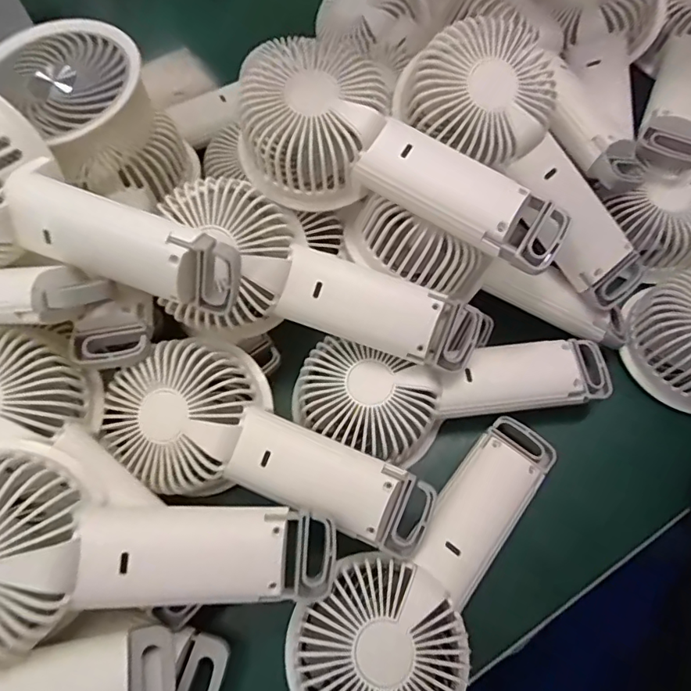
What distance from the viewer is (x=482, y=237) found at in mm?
255

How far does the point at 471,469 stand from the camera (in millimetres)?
274

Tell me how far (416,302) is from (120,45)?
0.211m

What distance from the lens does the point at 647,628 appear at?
311mm

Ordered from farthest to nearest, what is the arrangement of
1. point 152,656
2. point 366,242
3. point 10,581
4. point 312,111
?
point 366,242 > point 312,111 > point 152,656 > point 10,581

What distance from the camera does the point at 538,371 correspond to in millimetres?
296

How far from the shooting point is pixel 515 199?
25.4cm

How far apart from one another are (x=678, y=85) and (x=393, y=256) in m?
0.257

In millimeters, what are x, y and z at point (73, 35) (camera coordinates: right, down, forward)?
(-149, -170, 275)

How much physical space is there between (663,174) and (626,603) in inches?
10.93

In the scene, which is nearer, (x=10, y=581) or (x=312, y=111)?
(x=10, y=581)

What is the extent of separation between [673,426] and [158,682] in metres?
0.318

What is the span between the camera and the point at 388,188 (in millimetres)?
264

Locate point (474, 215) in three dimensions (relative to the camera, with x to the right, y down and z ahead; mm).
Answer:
(65, -65, 253)

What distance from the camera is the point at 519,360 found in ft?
0.984

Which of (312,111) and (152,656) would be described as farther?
(312,111)

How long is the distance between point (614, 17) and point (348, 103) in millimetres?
214

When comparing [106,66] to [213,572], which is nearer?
[213,572]

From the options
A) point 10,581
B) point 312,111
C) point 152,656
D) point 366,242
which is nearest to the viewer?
point 10,581

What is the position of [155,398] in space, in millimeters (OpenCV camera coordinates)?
(-98, 27, 260)

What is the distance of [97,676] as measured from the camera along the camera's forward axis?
0.210 m

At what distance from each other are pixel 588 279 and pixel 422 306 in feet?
0.343

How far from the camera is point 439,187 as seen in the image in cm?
25.7
